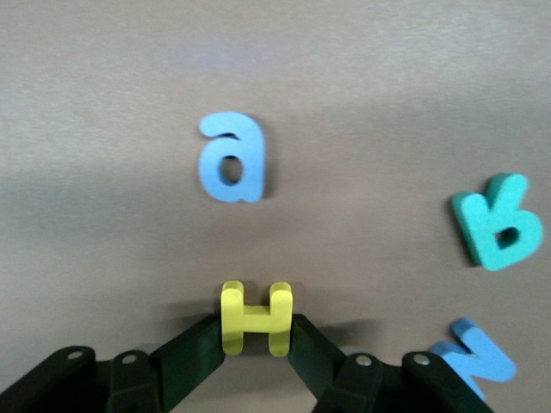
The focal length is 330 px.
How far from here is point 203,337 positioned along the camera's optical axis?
130mm

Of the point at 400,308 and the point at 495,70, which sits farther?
the point at 400,308

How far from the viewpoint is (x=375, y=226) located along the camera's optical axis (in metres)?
0.14

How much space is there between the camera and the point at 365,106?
0.407 feet

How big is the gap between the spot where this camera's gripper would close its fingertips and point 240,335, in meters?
0.03

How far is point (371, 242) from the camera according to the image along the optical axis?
0.14m

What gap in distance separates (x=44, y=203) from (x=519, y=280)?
20.0cm

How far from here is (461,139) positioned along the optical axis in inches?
4.98

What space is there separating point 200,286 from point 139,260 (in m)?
0.03

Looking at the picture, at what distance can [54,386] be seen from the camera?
91 mm

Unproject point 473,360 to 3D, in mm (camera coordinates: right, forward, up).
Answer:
(84, 142, -65)

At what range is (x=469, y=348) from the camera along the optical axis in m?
0.14

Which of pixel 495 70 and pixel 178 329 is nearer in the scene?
pixel 495 70

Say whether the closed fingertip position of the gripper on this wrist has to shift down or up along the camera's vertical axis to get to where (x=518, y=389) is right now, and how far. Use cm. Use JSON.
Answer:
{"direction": "down", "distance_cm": 2.0}

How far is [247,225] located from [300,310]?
0.144 feet

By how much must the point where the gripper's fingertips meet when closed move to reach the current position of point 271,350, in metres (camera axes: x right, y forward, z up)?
(0.008, -0.026, 0.004)

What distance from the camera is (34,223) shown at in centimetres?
13.6

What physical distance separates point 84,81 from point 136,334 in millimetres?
106

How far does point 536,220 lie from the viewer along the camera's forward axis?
0.13 metres

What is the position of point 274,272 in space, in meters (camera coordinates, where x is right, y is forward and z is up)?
(-0.002, 0.140, -0.026)

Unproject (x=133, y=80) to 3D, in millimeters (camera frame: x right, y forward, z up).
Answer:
(-53, 122, 48)

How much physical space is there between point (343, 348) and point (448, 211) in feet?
0.24

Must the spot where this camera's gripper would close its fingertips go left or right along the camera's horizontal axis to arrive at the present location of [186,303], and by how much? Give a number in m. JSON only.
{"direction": "left", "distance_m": 0.029}

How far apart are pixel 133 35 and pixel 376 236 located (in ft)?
0.39
